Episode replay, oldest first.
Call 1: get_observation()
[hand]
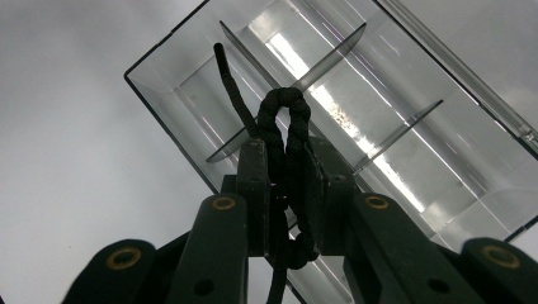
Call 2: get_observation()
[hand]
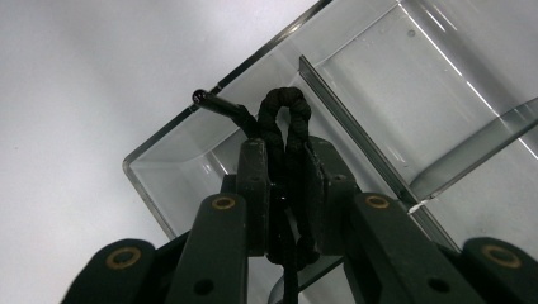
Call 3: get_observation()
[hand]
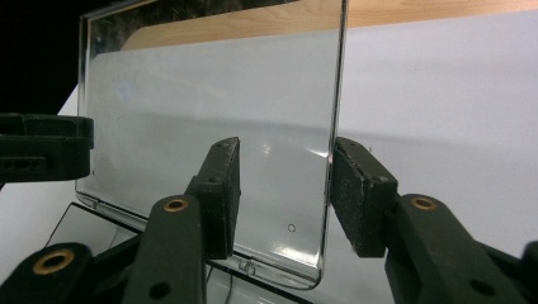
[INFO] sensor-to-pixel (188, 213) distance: 6.6 centimeters
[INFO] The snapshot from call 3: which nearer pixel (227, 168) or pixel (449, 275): pixel (449, 275)
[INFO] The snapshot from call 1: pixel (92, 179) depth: 19.4 centimeters
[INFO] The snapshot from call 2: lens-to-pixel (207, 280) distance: 4.8 centimeters
